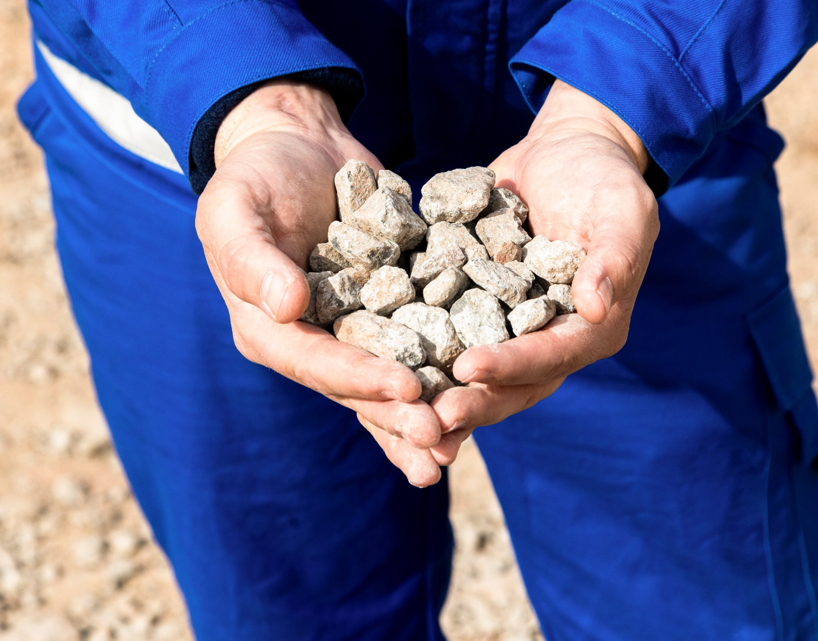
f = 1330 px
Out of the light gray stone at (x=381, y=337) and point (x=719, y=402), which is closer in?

light gray stone at (x=381, y=337)

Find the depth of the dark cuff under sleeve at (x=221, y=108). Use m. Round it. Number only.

0.59

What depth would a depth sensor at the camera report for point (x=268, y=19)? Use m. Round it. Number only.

0.59

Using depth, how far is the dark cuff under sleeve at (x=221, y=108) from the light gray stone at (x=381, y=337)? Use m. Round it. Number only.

0.13

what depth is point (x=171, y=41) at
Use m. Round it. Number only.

0.59

